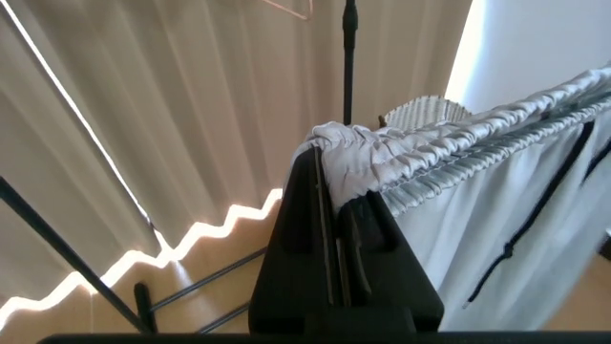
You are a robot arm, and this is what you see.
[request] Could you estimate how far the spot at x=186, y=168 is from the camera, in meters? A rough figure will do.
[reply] approximately 1.02 meters
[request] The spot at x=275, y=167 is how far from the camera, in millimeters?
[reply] approximately 1235 millimeters
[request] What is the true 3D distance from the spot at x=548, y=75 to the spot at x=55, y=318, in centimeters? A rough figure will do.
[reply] approximately 189 centimeters
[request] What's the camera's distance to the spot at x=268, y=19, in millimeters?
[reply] approximately 872 millimeters
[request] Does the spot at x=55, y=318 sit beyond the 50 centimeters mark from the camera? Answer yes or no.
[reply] yes
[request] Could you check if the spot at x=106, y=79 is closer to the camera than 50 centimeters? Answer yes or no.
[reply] no
